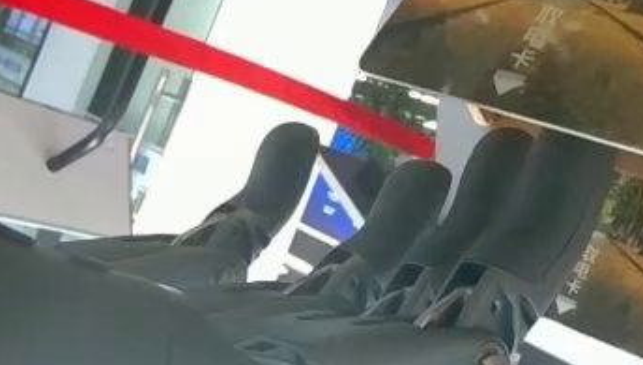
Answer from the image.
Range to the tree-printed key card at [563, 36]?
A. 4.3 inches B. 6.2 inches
A. 4.3 inches

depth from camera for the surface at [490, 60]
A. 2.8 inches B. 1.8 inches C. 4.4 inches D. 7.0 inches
C. 4.4 inches

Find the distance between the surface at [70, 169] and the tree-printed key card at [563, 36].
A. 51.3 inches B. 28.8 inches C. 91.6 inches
A. 51.3 inches

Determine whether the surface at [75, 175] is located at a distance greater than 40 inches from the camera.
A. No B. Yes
B. Yes

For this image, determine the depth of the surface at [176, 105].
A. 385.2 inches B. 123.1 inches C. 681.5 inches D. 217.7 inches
B. 123.1 inches

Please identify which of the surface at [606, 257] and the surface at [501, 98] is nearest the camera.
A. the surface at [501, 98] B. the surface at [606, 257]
A. the surface at [501, 98]

